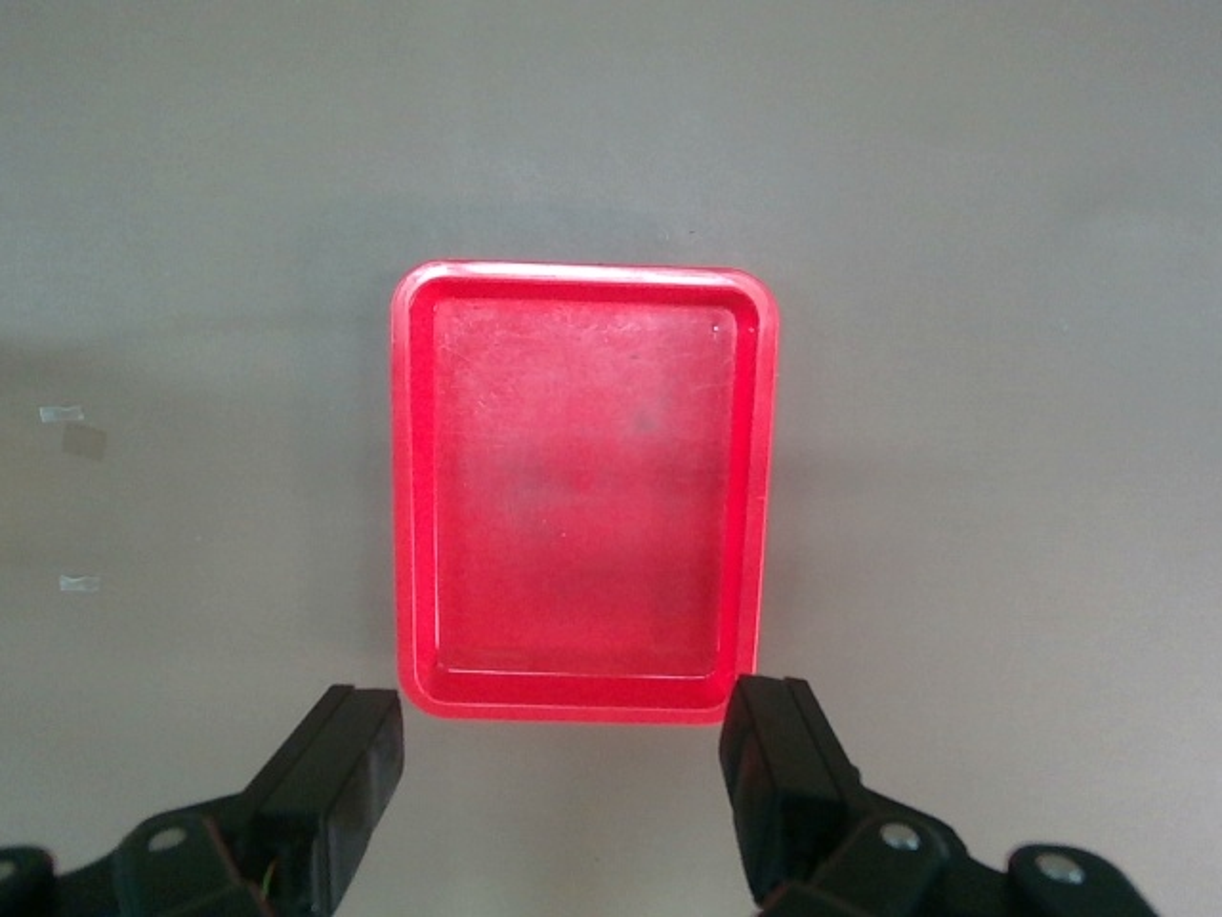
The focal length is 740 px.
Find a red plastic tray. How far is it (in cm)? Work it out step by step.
Position in the image: (583, 409)
Opposite edges: (573, 718), (586, 266)
Size in the image = sqrt((586 - 573)^2 + (718 - 266)^2) = 452 px
Actual size ≈ 32.9 cm
Depth = focal length * actual size / size in the image = 740 * 32.9 / 452 = 53.9 cm
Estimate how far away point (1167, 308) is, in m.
0.528
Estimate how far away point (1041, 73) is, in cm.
50.1
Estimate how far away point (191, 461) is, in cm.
54.8
